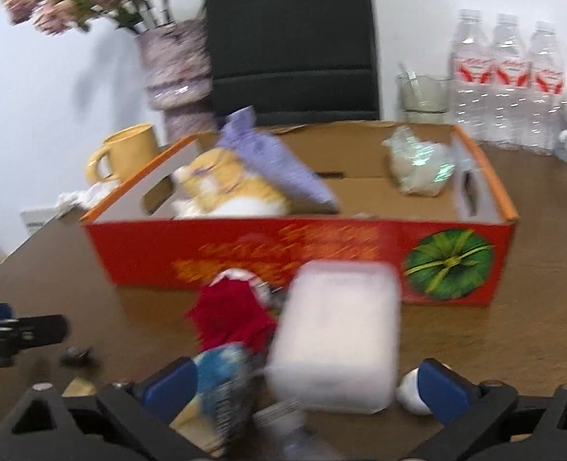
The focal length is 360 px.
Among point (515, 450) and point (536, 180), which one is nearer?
point (515, 450)

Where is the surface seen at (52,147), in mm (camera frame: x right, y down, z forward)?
(-677, -264, 894)

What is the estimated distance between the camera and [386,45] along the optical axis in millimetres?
538

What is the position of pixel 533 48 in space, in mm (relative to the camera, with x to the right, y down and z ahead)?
(379, -304, 419)

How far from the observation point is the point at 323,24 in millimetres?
451

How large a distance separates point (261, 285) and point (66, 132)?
35.59 inches

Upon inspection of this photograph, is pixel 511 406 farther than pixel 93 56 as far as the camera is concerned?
No

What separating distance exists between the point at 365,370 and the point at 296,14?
0.480m

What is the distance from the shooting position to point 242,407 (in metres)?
0.174

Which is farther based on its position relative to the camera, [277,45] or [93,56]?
[93,56]

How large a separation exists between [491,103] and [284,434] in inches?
21.65

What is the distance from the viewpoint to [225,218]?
0.784 feet

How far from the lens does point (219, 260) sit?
263 millimetres

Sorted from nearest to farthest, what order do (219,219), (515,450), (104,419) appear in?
1. (515,450)
2. (104,419)
3. (219,219)

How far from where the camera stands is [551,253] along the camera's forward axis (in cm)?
26.8

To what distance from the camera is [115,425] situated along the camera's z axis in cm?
6.8

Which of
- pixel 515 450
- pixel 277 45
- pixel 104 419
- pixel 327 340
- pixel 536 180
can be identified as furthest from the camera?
pixel 277 45

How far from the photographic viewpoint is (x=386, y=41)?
1.752ft

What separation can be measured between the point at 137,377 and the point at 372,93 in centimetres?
45.0

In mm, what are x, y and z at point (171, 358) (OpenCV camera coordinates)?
(-79, 86, 232)

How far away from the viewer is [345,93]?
0.492 metres

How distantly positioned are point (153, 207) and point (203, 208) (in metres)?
0.084

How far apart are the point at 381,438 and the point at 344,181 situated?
0.322 metres
